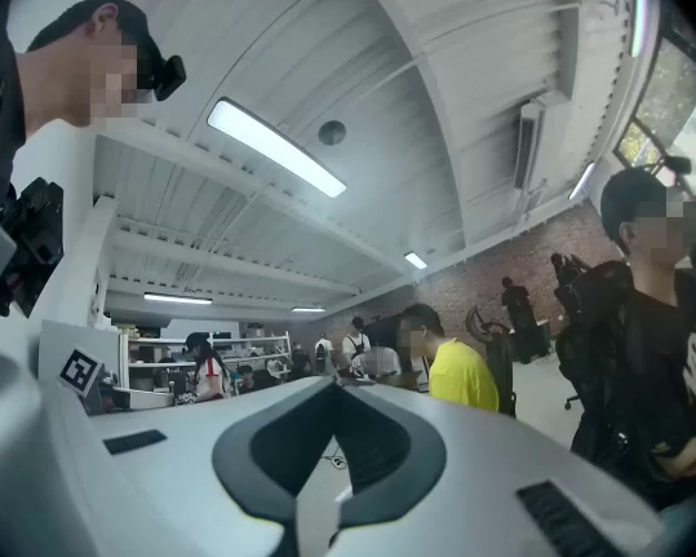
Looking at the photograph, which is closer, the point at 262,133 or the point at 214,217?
the point at 262,133

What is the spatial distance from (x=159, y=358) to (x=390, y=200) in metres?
4.862

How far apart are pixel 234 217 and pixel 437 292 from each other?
178.46 inches

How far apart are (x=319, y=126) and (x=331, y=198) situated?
0.945 metres

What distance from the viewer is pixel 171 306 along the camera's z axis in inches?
125.80

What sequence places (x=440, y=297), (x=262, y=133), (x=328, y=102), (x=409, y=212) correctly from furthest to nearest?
(x=440, y=297)
(x=409, y=212)
(x=328, y=102)
(x=262, y=133)

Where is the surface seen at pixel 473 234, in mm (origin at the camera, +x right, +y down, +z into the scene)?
(2932, -1030, 4166)

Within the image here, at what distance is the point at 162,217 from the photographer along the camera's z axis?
1.663m

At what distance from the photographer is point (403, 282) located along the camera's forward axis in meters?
5.255

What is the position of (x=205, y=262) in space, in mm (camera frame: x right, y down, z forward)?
(-2038, -236, 2414)

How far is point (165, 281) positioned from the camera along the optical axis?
109.53 inches

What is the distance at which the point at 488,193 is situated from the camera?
287.2cm

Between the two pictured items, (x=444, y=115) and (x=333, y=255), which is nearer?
(x=444, y=115)

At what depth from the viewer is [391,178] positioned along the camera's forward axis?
227.4 cm

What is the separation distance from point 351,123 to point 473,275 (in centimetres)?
415.6

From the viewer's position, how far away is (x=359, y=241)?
9.806 feet

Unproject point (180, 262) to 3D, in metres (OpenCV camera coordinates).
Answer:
(-2.682, -0.268, 2.515)

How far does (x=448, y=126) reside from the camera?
1595mm

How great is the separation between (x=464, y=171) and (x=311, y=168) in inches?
84.41

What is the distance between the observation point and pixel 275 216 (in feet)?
7.664

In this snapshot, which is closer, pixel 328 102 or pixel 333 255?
pixel 328 102

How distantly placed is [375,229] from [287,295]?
10.174 feet

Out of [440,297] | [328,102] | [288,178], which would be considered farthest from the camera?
[440,297]
